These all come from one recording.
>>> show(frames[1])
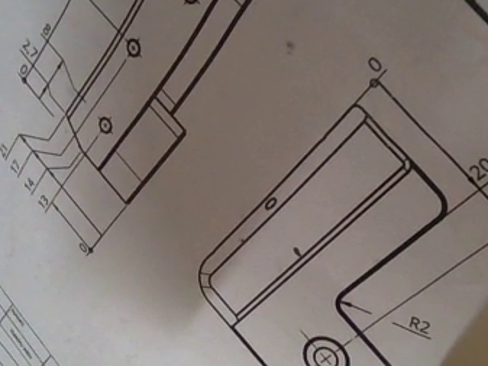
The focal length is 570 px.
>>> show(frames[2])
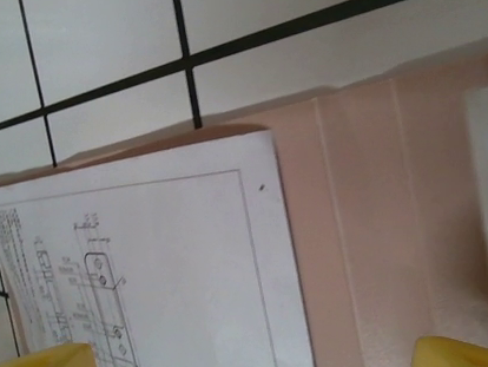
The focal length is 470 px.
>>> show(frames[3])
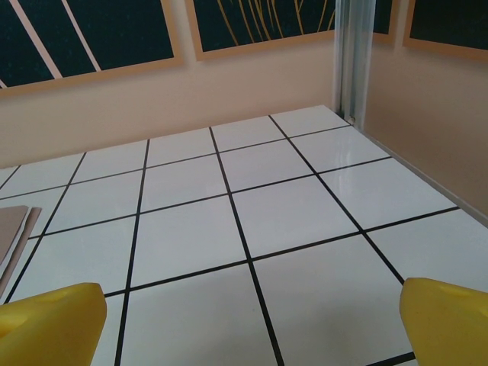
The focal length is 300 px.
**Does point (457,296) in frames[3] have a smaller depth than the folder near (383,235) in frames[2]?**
yes

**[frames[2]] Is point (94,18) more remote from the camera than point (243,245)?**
yes

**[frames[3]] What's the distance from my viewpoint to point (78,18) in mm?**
392 millimeters

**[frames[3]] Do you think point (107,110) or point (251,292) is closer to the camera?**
point (251,292)

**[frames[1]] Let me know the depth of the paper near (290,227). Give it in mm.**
88 millimeters

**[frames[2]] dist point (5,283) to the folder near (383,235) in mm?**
256 millimeters

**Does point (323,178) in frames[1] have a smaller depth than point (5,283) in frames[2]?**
yes

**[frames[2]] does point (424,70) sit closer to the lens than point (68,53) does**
yes

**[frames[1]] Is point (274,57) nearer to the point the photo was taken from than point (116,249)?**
yes

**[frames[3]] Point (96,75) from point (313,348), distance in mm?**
439 millimeters

